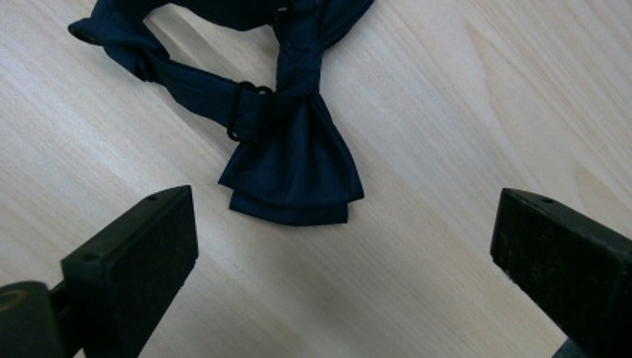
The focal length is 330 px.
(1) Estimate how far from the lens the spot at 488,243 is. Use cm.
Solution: 15.3 cm
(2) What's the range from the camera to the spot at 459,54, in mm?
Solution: 145 mm
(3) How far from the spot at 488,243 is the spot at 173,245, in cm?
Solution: 13.9 cm
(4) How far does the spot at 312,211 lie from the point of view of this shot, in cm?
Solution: 12.9 cm
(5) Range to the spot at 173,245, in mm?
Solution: 77 mm
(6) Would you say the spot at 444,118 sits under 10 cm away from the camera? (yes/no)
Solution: no
